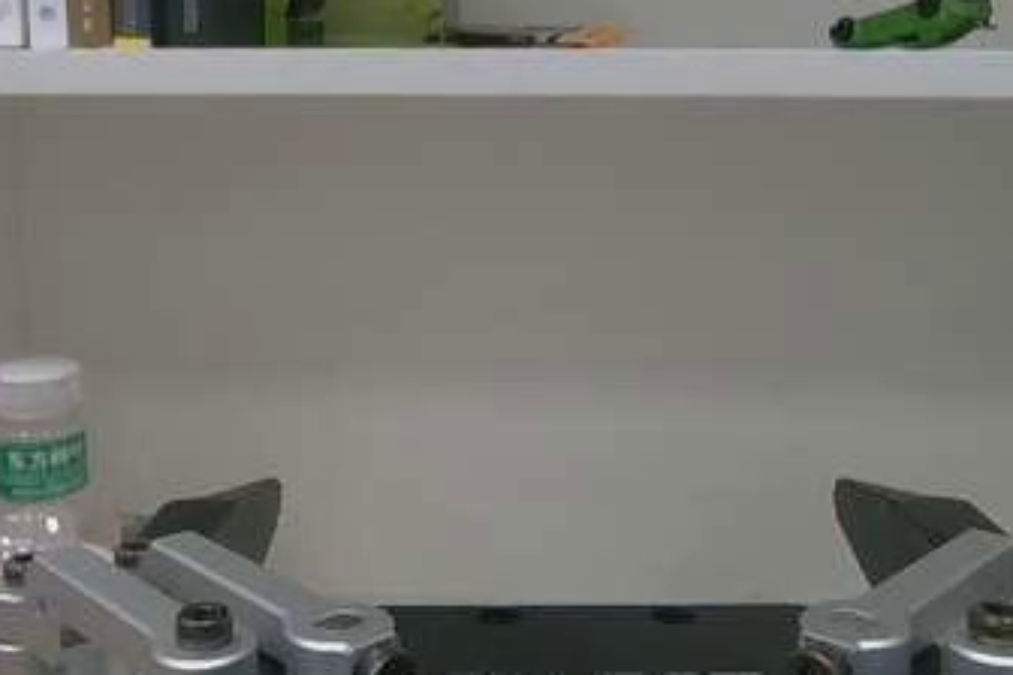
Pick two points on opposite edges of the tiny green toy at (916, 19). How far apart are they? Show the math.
True size ≈ 7.7 cm
Edges: (835, 23), (992, 17)
Size in the image = √((992 − 835)² + (23 − 17)²) = 157 px
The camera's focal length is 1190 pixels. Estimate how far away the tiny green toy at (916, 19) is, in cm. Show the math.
Distance = focal length × true size ÷ size in the image = 1190 × 7.7 ÷ 157 = 58.4 cm
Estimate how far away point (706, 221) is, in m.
0.71
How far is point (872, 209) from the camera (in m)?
0.71
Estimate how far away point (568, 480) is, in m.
0.74
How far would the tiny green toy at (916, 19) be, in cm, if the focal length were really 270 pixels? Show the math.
Distance = focal length × true size ÷ size in the image = 270 × 7.7 ÷ 157 = 13.2 cm
